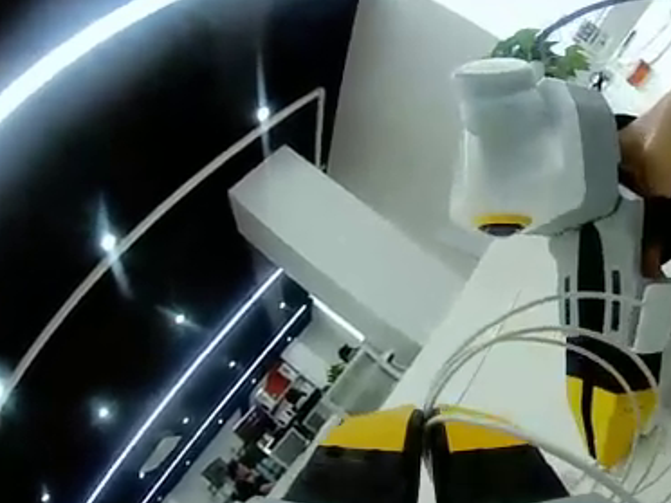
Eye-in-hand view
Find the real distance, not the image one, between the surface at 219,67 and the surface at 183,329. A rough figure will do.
about 3.0 m
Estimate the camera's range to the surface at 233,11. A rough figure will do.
about 2.1 m
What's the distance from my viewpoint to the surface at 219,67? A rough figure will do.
about 2.4 m
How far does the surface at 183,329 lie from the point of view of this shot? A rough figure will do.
about 4.2 m
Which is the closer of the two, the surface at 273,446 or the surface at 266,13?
the surface at 266,13
